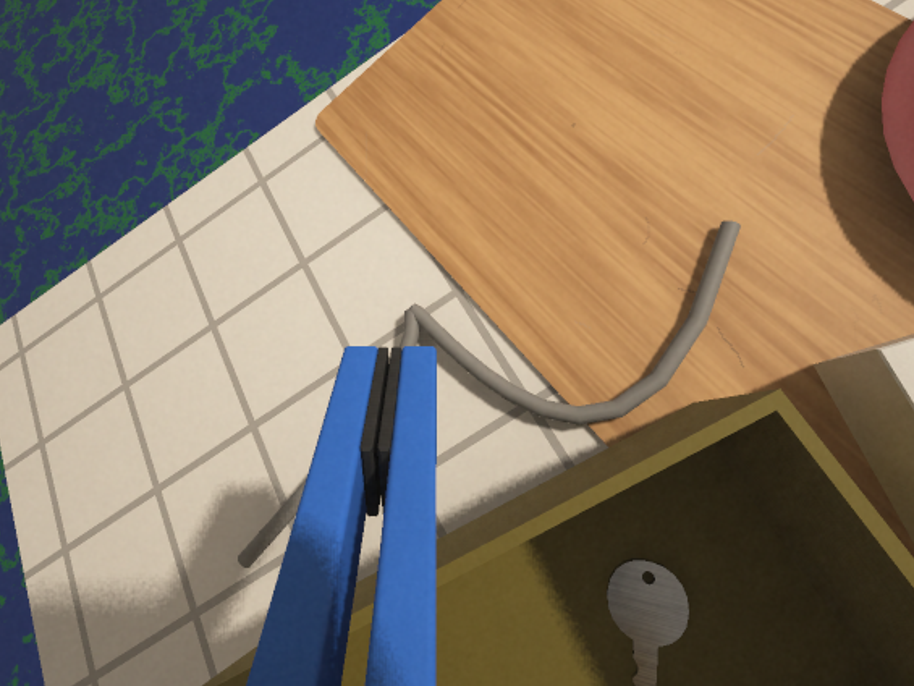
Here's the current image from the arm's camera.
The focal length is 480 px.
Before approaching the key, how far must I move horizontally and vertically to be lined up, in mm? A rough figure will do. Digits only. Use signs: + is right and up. 80, -105
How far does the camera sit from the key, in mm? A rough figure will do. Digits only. 160
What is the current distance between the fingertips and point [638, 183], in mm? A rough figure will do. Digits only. 152
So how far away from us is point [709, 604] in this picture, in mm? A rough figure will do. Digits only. 159
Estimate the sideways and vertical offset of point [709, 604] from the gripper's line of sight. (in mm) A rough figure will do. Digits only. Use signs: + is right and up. 100, -99
